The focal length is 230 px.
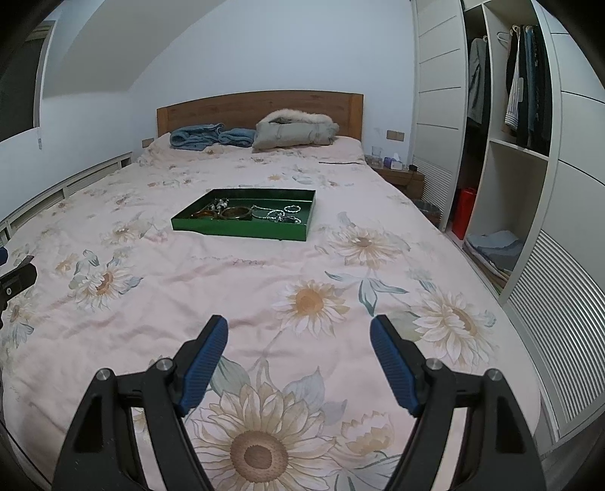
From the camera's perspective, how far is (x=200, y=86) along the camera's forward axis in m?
1.51

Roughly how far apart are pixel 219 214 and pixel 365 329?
413mm

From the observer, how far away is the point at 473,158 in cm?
106.3

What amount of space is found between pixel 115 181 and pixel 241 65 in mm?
1368

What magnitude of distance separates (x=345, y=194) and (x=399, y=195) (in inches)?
7.65

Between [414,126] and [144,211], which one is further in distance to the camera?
[414,126]

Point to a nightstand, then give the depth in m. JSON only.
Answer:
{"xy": [401, 176], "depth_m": 1.529}

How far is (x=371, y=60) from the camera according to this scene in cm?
135.6

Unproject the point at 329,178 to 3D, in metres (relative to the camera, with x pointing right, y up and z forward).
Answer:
(0.115, 0.286, 0.843)

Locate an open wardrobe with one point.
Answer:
[507,151]

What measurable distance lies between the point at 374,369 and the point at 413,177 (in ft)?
5.53

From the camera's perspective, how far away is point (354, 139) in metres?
1.54

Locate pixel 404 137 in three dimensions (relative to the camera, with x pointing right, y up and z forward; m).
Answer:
(0.928, 1.038, 1.718)

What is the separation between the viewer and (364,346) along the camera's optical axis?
0.23 m

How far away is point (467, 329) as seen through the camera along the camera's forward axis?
226 mm

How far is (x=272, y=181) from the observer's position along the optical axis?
79.7cm

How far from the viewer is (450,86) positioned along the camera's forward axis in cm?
96.5

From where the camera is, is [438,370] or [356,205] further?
[356,205]

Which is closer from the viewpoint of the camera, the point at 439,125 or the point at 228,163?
the point at 228,163
